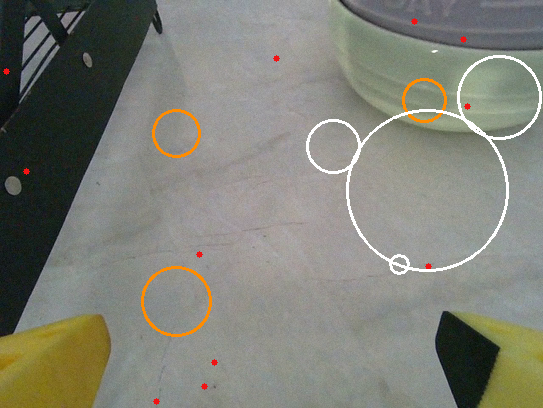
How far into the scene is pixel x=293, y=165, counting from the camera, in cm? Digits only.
20.1

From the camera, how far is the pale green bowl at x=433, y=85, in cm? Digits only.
15.2

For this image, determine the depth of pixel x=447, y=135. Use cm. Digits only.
20.1

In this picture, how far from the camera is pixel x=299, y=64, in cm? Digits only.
26.2

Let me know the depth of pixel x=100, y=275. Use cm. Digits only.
17.3

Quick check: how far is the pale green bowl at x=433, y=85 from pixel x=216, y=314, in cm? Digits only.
14.5

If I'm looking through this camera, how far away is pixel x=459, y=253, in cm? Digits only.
15.7

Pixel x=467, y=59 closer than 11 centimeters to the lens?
No

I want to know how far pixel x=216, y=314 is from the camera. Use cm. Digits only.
15.4

